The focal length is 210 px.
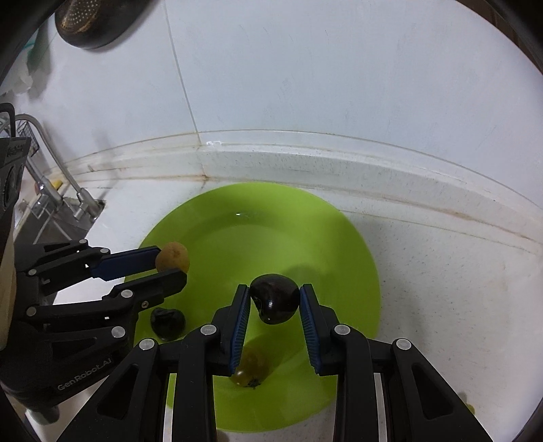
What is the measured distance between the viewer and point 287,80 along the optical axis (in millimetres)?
153

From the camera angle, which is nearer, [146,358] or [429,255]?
[146,358]

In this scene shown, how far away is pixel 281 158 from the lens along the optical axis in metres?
0.214

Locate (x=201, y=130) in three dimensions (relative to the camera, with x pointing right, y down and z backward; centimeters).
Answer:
(-8.8, -12.4, -21.9)

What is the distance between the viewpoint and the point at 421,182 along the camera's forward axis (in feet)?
0.600

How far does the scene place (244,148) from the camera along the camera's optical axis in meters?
0.219

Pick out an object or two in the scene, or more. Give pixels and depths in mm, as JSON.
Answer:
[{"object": "small brown round fruit", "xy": [172, 257], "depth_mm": 136}, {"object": "lime-green plate", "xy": [339, 238], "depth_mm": 170}, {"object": "yellow-green fruit", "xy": [251, 369], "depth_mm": 107}, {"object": "dark purple fruit", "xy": [276, 303], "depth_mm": 109}, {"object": "small black fruit", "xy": [168, 323], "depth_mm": 128}]

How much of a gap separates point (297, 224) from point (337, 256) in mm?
48

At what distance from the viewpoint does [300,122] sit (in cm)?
18.8

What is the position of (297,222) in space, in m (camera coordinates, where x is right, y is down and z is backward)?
(0.021, -0.011, -0.189)

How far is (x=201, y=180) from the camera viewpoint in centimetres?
26.1

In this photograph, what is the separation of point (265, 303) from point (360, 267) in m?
0.083

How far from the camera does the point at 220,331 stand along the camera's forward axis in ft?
0.256

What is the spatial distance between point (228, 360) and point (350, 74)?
0.213 metres

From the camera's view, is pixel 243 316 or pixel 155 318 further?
pixel 155 318

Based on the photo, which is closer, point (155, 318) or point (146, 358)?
point (146, 358)

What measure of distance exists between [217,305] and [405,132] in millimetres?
236

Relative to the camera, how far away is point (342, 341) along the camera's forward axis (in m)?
0.069
